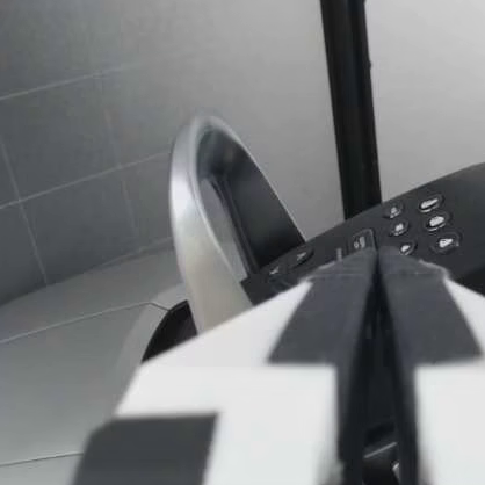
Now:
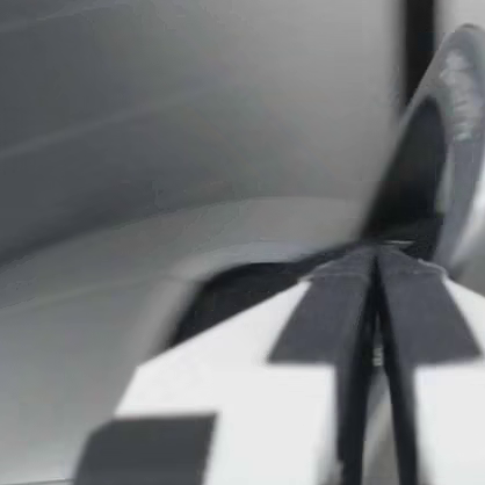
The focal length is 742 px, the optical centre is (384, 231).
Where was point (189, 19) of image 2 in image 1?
[155, 91]
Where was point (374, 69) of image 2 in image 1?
[317, 131]
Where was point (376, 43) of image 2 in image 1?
[318, 109]
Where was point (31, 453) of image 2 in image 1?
[30, 443]
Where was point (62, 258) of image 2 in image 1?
[44, 298]
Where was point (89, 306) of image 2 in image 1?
[72, 333]
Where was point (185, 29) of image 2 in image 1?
[151, 100]
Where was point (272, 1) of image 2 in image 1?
[226, 75]
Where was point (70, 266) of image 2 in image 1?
[52, 304]
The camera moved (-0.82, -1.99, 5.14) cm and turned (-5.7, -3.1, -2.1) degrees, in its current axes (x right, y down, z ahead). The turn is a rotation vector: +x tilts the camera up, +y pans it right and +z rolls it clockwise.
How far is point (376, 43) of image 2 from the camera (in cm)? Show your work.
Same point in image 1: (318, 109)
Lens distortion: small
Corrected for the turn = (318, 109) rotated by (5.7, 3.1, 2.1) degrees = (363, 31)
Parallax in x = 363 - 376 = -13 px
Pixels from centre = 363 - 384 = -21 px
Depth = (focal length * move right - pixels from centre * move ahead) / parallax = (742 * (-0.82) - (-21) * 5.14) / (-13) = (-608.44 - (-107.94)) / (-13) = -500.5 / (-13) = 38.5 cm
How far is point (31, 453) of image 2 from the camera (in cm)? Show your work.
Same point in image 1: (30, 443)
Lens distortion: small
Corrected for the turn = (30, 443) rotated by (5.7, 3.1, 2.1) degrees = (79, 349)
Parallax in y = 349 - 453 = -104 px
Pixels from centre = 349 - 231 = 118 px
Depth = (focal length * move down - pixels from centre * move ahead) / parallax = (742 * (-1.99) - 118 * 5.14) / (-104) = (-1476.58 - 606.52) / (-104) = -2083.1 / (-104) = 20.0 cm
